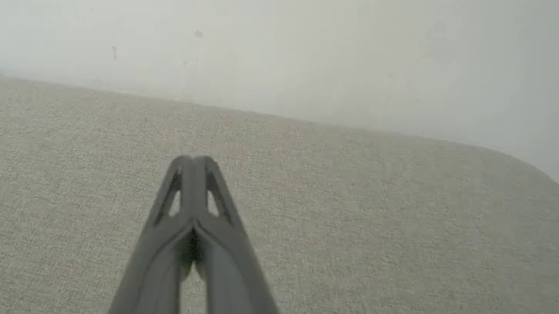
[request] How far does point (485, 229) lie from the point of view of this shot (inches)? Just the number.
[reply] 13.9
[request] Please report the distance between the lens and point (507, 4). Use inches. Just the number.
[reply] 19.4
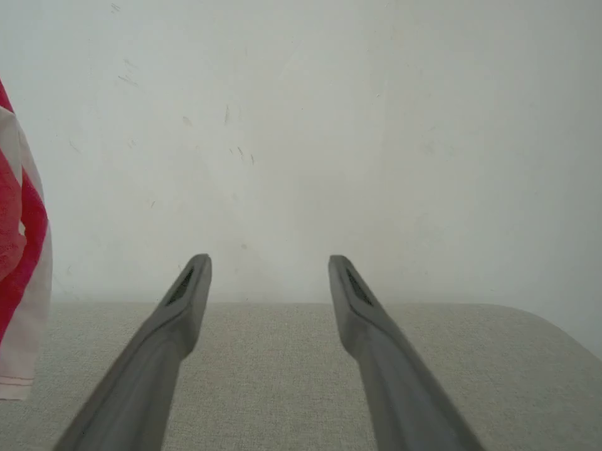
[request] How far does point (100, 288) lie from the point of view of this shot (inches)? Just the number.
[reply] 22.4
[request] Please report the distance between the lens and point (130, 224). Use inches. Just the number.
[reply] 20.7
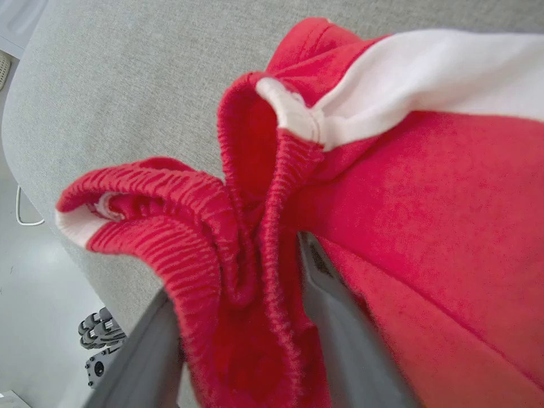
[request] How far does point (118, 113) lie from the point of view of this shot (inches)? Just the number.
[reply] 8.6
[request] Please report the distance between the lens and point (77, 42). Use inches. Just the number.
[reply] 11.0
